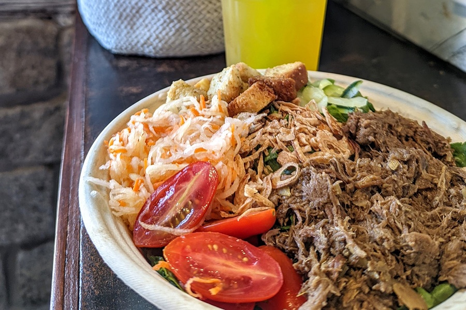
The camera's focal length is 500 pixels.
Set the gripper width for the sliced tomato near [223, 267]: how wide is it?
2.3 centimetres.
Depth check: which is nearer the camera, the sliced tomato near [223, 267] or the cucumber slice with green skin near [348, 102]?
The sliced tomato.
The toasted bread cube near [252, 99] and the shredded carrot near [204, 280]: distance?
9.0 centimetres.
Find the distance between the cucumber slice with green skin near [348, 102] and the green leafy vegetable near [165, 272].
12.8 centimetres.
